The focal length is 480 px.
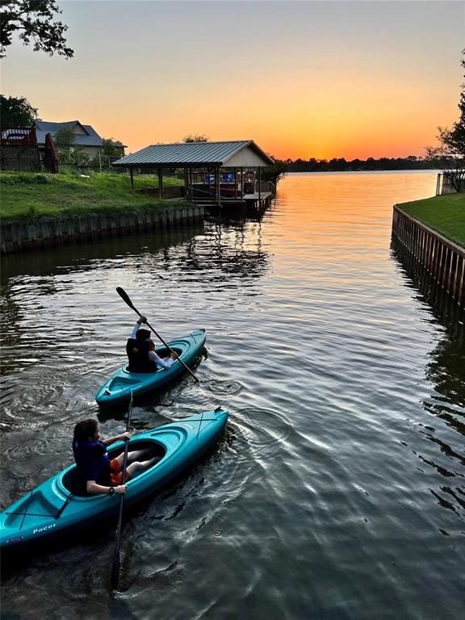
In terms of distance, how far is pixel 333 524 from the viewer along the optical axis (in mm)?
6195

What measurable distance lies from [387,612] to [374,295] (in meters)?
13.8

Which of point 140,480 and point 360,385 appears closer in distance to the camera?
point 140,480

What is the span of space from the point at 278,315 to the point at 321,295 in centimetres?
299

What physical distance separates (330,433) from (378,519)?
2.13m

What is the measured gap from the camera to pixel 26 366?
1114cm

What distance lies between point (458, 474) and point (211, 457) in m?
3.78

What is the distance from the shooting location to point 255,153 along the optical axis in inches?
1757

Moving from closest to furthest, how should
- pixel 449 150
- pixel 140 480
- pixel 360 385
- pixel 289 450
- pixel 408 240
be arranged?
pixel 140 480
pixel 289 450
pixel 360 385
pixel 408 240
pixel 449 150

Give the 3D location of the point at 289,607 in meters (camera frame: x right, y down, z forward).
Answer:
(0.59, 3.08, 4.98)

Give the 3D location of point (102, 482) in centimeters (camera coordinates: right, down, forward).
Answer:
(-171, 227, 633)

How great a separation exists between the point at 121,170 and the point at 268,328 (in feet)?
173

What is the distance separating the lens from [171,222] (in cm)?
3650

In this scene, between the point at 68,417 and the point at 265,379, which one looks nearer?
the point at 68,417

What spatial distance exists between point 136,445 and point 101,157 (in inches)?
2191

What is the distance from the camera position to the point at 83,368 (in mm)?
11047

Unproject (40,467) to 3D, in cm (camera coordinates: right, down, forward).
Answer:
(-297, 243, 743)

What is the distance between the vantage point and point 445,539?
594 cm

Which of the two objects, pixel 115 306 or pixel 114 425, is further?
pixel 115 306

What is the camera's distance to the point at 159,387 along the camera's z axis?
9.96 metres

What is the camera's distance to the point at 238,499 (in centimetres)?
672

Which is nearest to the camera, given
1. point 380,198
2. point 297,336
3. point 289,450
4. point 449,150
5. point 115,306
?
point 289,450

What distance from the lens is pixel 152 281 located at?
803 inches
